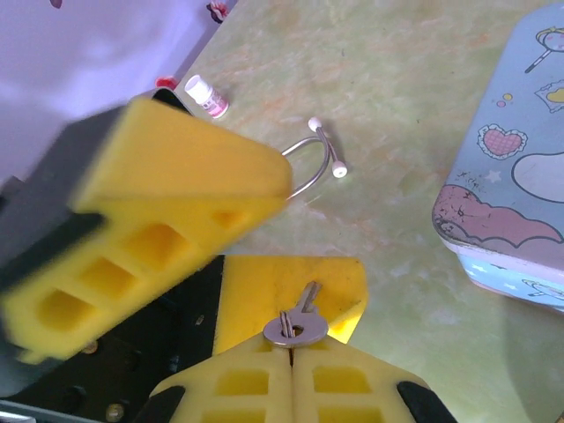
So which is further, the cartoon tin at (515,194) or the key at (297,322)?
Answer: The cartoon tin
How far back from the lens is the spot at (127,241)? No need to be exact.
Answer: Approx. 6 cm
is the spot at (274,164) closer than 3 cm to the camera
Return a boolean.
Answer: False
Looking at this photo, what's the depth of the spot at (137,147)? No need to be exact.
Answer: Approx. 6 cm
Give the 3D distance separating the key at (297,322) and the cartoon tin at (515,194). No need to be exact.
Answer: Approx. 11 cm
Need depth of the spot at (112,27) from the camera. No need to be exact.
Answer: Approx. 54 cm
